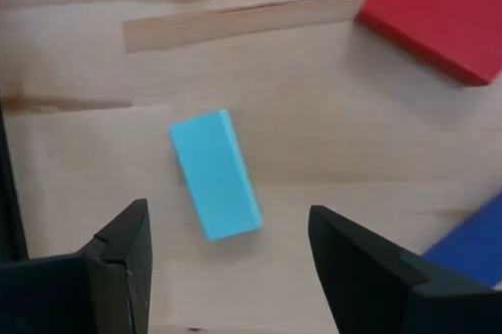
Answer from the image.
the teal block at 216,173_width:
1.2 inches
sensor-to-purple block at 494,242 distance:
5.9 inches
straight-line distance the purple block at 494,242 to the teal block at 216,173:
5.3 inches
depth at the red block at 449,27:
5.2 inches
